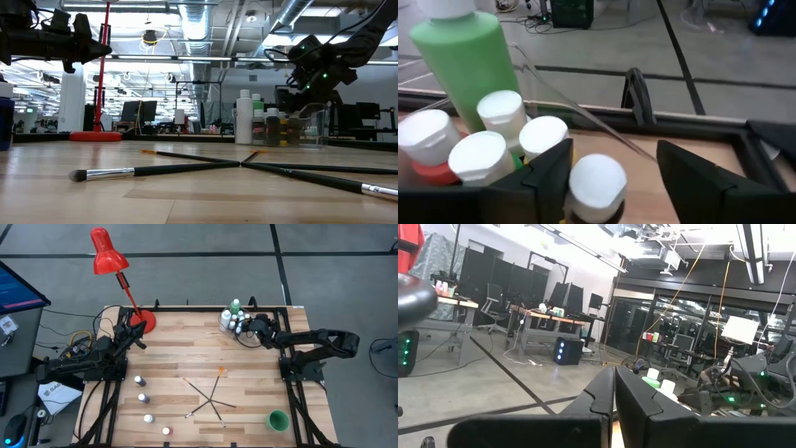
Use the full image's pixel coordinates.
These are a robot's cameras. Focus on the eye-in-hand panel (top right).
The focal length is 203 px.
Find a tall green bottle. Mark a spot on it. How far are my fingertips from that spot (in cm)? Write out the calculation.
Where the fingertips would meet: at (617, 147), depth ≈ 10.9 cm
Tall green bottle: at (466, 56), depth ≈ 11.5 cm
Ahead = object depth − fingertip depth = 11.5 − 10.9 = 0.6 cm
Right of the fingertips ≈ -8.6 cm
Down from the fingertips ≈ -5.1 cm
Straight-line distance = √(ahead² + right² + down²) = √(0.6² + (-8.6)² + (-5.1)²) = 10.0 cm
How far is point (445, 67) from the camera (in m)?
0.117
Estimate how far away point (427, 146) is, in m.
0.109
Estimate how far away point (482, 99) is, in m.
0.129
